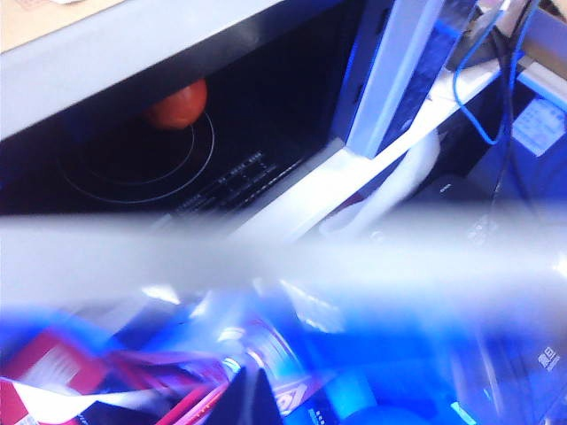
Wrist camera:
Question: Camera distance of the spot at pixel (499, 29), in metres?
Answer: 0.622 m.

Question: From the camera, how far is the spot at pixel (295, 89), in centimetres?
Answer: 42.0 cm.

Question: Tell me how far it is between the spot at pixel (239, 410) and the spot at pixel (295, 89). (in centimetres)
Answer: 38.1 cm.

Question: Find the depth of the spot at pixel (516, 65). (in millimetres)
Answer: 617 mm.

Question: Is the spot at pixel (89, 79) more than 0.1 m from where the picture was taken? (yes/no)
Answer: Yes.

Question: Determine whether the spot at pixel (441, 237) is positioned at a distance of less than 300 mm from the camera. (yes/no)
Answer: No.

